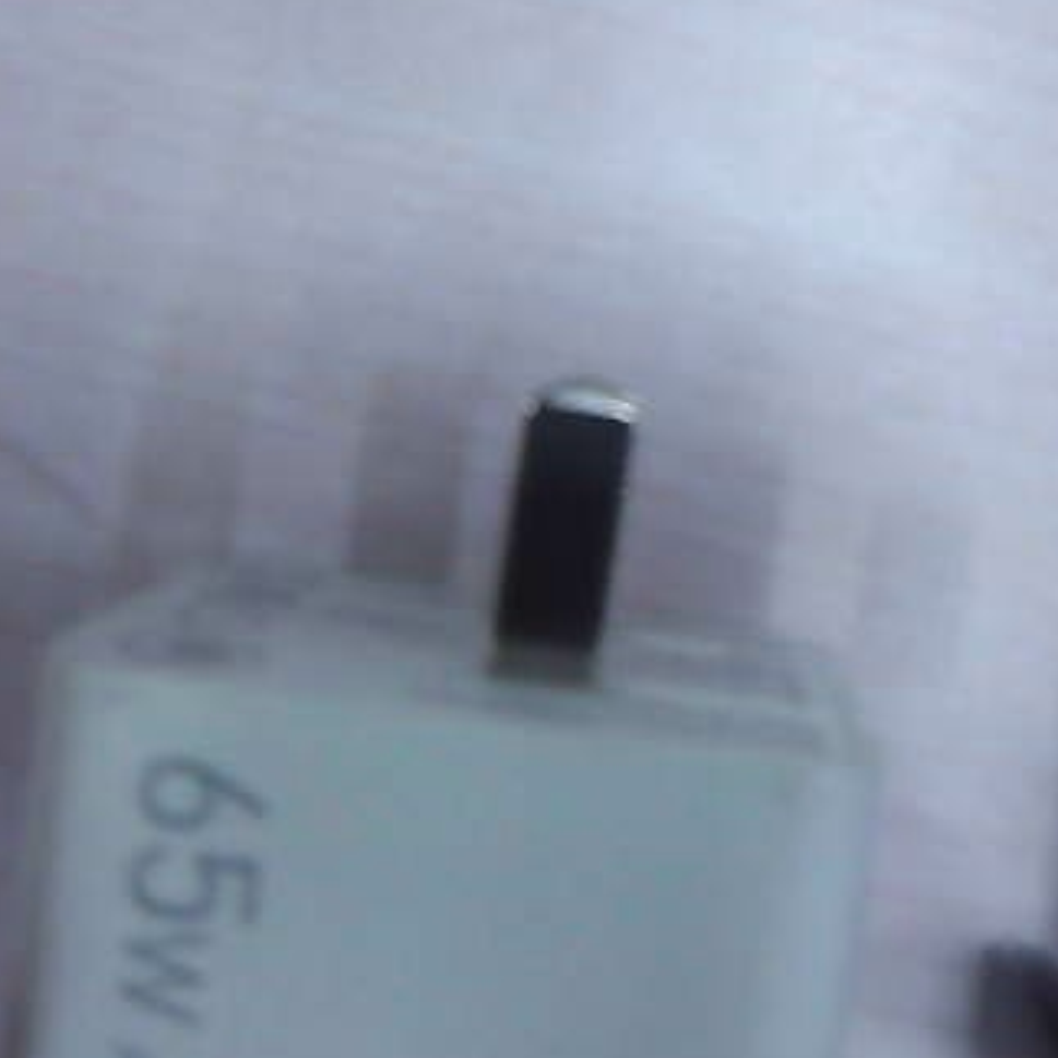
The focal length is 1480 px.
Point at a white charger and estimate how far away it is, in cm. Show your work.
Pixel: (414, 899)
Edge pixels: (44, 784), (872, 784)
Size in pixels = 872 - 44 = 828 px
Real size ≈ 4.4 cm
Distance = focal length × real size / size in pixels = 1480 × 4.4 / 828 = 7.9 cm
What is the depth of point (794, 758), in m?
0.079
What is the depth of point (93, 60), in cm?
11.1
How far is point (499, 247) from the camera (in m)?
0.110
